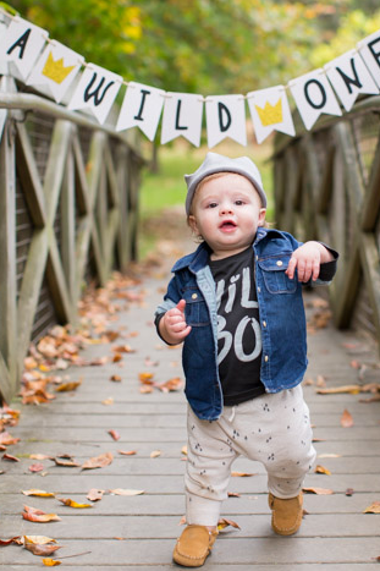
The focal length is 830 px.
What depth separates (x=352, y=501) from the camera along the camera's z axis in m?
3.06

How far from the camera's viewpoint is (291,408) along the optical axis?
8.66ft

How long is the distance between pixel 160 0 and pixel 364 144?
810 centimetres

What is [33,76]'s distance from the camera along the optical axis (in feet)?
12.0

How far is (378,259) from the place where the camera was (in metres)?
4.81

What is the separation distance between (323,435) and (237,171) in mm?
1622

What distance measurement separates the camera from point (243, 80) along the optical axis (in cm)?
1303

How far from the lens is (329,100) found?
355 centimetres

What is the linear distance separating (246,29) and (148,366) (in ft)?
26.8

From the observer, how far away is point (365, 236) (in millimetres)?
4901

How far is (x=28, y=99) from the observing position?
386 centimetres

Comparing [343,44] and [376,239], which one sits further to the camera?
[343,44]

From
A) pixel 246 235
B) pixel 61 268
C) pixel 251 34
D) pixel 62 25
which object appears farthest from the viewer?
pixel 251 34

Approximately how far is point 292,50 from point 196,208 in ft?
34.1

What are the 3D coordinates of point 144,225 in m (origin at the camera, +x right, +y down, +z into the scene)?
(-0.79, -1.04, 14.48)

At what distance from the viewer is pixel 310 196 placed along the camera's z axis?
755 cm

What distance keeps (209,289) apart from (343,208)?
3760 millimetres

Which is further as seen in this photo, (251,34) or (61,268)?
(251,34)

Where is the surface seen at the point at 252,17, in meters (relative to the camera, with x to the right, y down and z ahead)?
(0.89, -3.82, 11.74)

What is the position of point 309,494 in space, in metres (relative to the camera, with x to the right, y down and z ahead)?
(0.45, 0.78, 3.14)

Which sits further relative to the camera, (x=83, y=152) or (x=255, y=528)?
(x=83, y=152)

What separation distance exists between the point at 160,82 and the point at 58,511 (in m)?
8.48

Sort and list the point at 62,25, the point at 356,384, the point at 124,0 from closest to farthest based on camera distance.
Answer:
the point at 356,384, the point at 62,25, the point at 124,0
